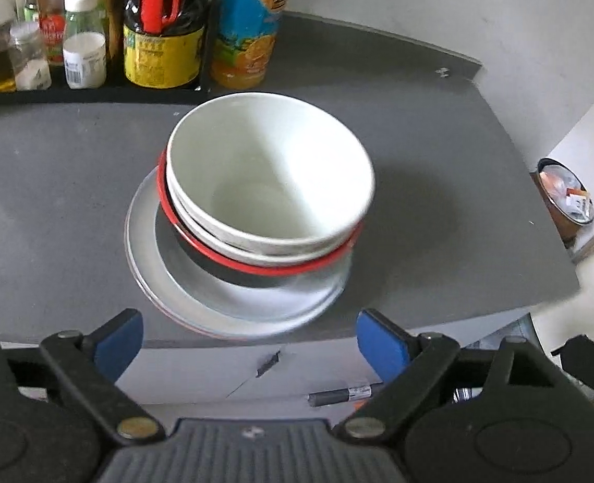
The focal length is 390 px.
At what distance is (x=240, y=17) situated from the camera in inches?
16.06

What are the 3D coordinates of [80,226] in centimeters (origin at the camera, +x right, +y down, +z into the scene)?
(-21.9, -1.3, 35.0)

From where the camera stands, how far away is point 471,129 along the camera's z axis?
654mm

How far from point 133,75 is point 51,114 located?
0.119m

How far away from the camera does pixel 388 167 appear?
1.715 feet

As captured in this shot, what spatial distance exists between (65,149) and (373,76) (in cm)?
51.3

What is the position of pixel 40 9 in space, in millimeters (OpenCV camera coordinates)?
(-313, -291, 338)

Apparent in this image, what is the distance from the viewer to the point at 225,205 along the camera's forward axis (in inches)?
13.18

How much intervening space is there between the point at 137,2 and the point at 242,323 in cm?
36.9

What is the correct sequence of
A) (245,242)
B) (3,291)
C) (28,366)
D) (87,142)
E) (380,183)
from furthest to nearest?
(380,183) → (87,142) → (3,291) → (245,242) → (28,366)

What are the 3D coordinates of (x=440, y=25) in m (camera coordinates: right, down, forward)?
(0.302, -0.424, 0.652)

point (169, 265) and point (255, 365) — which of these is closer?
point (169, 265)

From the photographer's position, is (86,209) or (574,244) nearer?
(86,209)

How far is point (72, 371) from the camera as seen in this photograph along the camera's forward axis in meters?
0.072

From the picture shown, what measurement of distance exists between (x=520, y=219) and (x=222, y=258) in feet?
1.726

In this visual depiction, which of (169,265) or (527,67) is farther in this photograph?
(527,67)

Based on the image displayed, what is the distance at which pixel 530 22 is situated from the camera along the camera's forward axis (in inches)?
25.41

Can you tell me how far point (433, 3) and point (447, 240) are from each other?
0.464 meters

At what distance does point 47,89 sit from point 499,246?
2.177ft

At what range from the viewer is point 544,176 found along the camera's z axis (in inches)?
36.45

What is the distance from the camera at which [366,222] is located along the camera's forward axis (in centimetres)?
46.2

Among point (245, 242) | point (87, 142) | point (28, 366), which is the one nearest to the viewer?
point (28, 366)

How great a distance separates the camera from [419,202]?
50.6 cm
